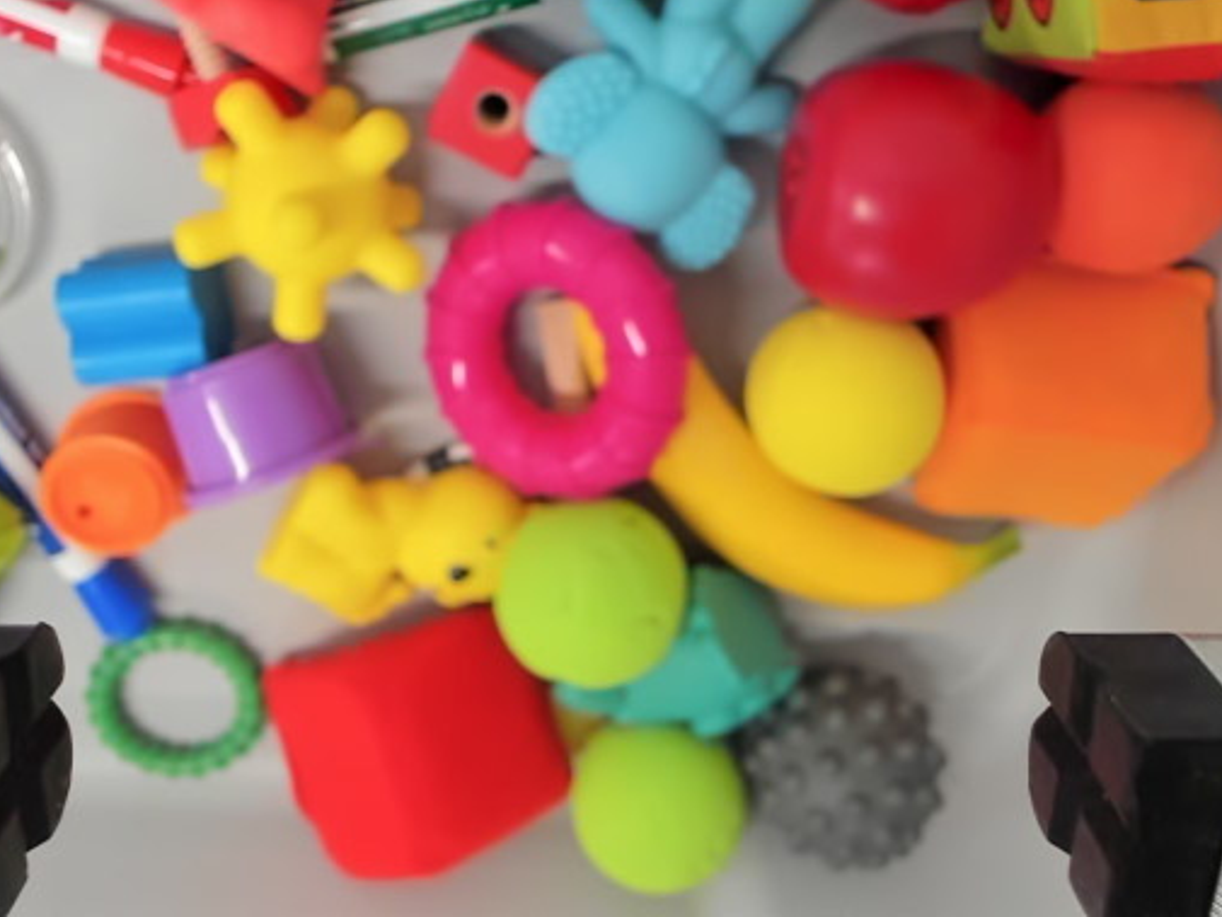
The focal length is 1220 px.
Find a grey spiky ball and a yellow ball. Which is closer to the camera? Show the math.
Grey spiky ball: at (843, 760), depth ~ 40.5 cm
Yellow ball: at (843, 395), depth ~ 36.8 cm
Depths: 36.8 < 40.5
Answer: yellow ball
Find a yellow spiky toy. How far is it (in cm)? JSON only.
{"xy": [315, 214], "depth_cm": 34.1}
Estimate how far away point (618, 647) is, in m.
0.37
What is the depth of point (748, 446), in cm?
39.7
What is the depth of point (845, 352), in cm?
37.0
